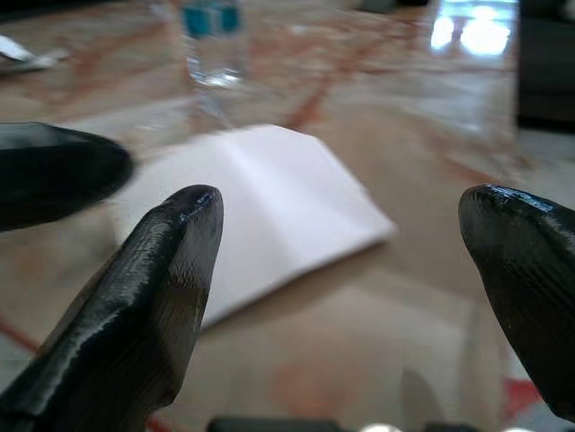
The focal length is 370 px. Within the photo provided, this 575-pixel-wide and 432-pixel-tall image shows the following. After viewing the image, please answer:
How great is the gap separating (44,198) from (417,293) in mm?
143

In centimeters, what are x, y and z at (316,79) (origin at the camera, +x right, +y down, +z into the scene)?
(3.4, -13.5, 37.8)

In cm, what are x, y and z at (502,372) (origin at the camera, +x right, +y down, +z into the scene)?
(7.7, 5.7, 12.6)

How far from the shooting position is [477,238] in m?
0.092

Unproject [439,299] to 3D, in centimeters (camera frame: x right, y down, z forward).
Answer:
(6.5, 3.7, 14.9)

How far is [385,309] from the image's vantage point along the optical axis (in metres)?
0.147

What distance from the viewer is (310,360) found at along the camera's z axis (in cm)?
13.1

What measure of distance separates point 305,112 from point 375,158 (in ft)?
0.315

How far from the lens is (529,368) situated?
74 mm

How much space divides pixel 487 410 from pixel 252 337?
8.3 centimetres

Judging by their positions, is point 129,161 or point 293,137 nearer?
point 129,161

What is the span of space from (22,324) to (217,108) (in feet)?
0.755

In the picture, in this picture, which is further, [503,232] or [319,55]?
[319,55]

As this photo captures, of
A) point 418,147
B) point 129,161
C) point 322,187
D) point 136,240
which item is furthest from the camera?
point 418,147

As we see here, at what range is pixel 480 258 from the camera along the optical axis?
91mm

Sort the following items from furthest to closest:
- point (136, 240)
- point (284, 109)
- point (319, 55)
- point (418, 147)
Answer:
point (319, 55) > point (284, 109) > point (418, 147) > point (136, 240)

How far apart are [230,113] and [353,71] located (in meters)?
0.160

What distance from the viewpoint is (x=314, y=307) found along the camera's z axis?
148 millimetres

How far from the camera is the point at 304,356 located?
0.434 ft

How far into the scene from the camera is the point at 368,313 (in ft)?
0.477

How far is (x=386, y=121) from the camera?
0.290m

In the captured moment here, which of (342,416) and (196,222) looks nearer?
(196,222)

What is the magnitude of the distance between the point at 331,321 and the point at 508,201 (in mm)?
84
